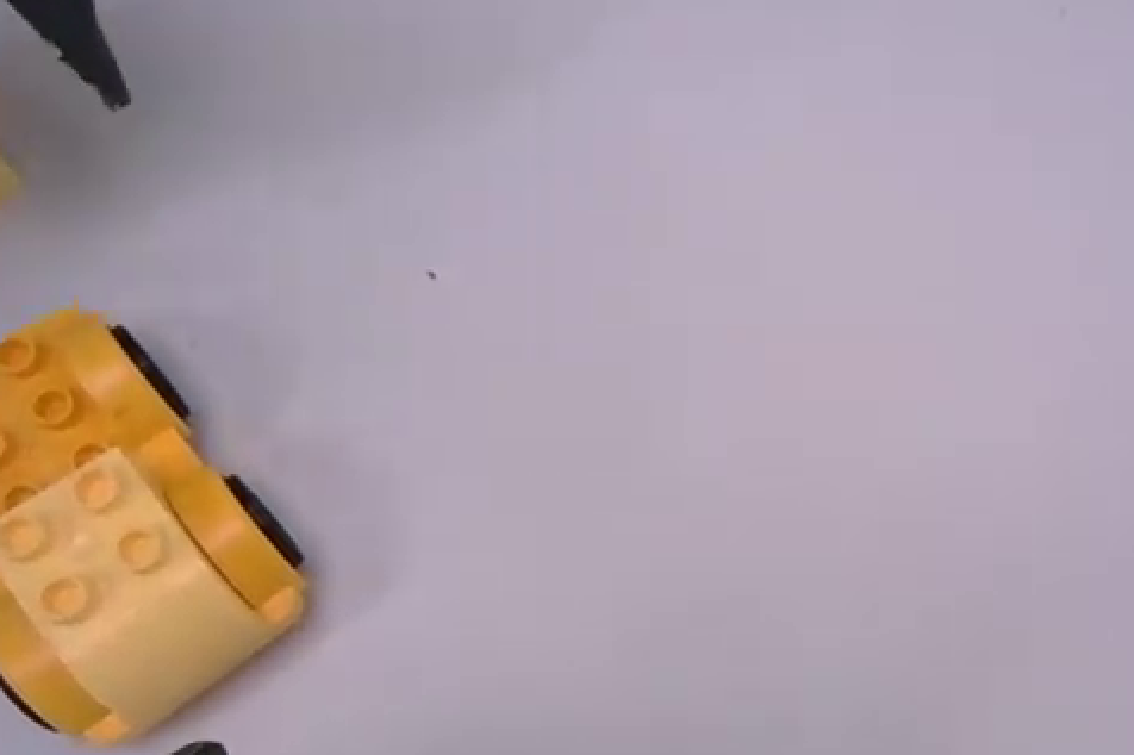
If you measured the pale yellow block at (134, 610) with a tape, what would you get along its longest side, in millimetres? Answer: Physically, the pale yellow block at (134, 610) is about 53 millimetres in length.
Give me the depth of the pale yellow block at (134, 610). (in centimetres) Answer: From the lens, the pale yellow block at (134, 610) is about 19 centimetres away.
